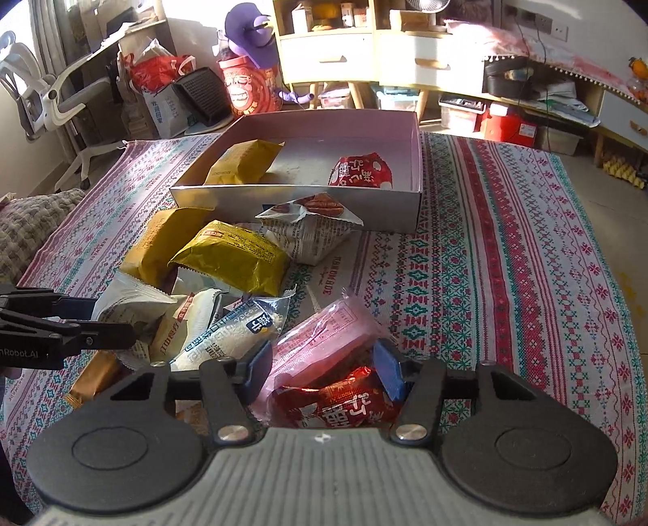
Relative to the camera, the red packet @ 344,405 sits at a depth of 12 centimetres.
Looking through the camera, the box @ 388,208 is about 24 centimetres away.
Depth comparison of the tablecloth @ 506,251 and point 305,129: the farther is point 305,129.
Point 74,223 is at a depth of 37 centimetres.
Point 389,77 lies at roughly 94 centimetres from the camera.
